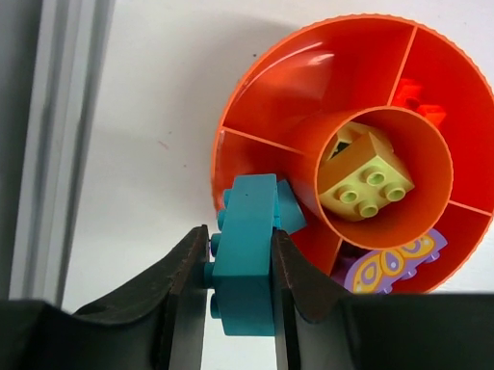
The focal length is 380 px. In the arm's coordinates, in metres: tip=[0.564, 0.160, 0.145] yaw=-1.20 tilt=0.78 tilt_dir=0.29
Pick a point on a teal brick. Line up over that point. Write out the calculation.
Teal brick: pixel (244, 279)
Going straight down, the gripper lands at: (239, 236)
Gap right in the picture ≈ 0.000 m
Gap up in the picture ≈ -0.008 m
Picture right, in the arm's axes = (cos(yaw), sin(yaw)) = (cos(-1.20), sin(-1.20)) = (0.362, -0.932)
Picture up, in the arm's axes = (-sin(yaw), cos(yaw)) = (0.932, 0.362)
Move = gap right × picture right + gap up × picture up = 0.000 × (0.362, -0.932) + (-0.008) × (0.932, 0.362) = (-0.007, -0.003) m
Target = tip + move = (0.564, 0.160) + (-0.007, -0.003) = (0.557, 0.157) m
Distance to move = √((-0.007)² + (-0.003)²) = 0.008 m
Lined up before moving (within 0.02 m)? 0.008 < 0.02, so yes
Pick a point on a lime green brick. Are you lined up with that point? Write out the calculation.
Lime green brick: pixel (366, 183)
Going straight down, the gripper lands at: (239, 236)
Gap right in the picture ≈ 0.060 m
Gap up in the picture ≈ 0.019 m
Picture right, in the arm's axes = (cos(yaw), sin(yaw)) = (cos(-1.20), sin(-1.20)) = (0.362, -0.932)
Picture up, in the arm's axes = (-sin(yaw), cos(yaw)) = (0.932, 0.362)
Move = gap right × picture right + gap up × picture up = 0.060 × (0.362, -0.932) + 0.019 × (0.932, 0.362) = (0.039, -0.049) m
Target = tip + move = (0.564, 0.160) + (0.039, -0.049) = (0.603, 0.111) m
Distance to move = √(0.039² + (-0.049)²) = 0.063 m
Lined up (within 0.02 m)? 0.063 ≥ 0.02, so no
